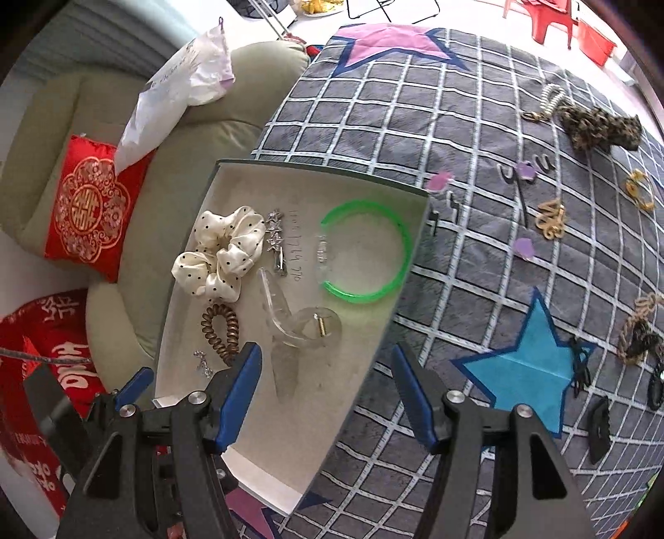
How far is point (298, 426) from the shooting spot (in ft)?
0.653

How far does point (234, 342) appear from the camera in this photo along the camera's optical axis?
208mm

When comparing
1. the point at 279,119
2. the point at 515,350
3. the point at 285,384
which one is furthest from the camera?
the point at 279,119

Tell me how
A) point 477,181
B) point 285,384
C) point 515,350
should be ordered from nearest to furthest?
1. point 515,350
2. point 477,181
3. point 285,384

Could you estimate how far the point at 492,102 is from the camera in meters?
0.165

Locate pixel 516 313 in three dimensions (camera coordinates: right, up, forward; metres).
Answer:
(0.143, -0.022, 0.150)

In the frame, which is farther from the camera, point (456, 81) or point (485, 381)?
point (456, 81)

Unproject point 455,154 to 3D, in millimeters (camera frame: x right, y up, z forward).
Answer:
(111, 110, 177)

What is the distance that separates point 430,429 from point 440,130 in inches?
9.06

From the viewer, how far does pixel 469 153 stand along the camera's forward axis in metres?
0.173

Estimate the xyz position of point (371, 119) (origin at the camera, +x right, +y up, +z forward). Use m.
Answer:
(0.045, 0.159, 0.208)

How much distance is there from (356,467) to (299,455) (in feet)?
0.175

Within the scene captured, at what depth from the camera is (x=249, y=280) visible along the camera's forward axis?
229mm

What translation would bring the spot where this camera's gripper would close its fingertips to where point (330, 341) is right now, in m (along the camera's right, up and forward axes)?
(0.003, -0.009, 0.068)

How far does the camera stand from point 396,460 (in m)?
0.167

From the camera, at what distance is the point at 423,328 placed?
17.6cm

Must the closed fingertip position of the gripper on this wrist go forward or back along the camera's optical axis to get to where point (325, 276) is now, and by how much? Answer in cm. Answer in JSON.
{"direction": "forward", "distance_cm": 6.5}

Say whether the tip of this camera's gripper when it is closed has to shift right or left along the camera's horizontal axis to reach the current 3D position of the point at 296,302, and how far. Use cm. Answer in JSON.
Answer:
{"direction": "left", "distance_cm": 2.5}

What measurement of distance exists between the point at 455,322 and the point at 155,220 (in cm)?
58.0

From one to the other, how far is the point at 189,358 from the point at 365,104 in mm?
334

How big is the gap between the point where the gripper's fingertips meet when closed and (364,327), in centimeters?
6.6

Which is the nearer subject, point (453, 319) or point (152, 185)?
point (453, 319)

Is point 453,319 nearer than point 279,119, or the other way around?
point 453,319

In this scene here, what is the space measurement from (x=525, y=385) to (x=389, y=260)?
0.151 meters

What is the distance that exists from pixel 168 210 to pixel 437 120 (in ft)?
1.658

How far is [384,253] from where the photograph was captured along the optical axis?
18.7 centimetres

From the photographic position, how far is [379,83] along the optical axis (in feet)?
0.691
